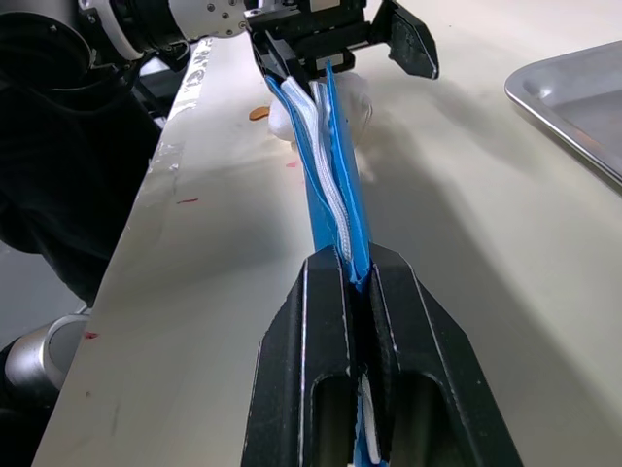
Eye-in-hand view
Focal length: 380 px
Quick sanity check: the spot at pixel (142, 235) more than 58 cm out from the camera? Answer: No.
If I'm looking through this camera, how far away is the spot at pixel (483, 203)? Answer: ~21.0 cm.
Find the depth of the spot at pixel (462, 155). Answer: ~24.7 cm.
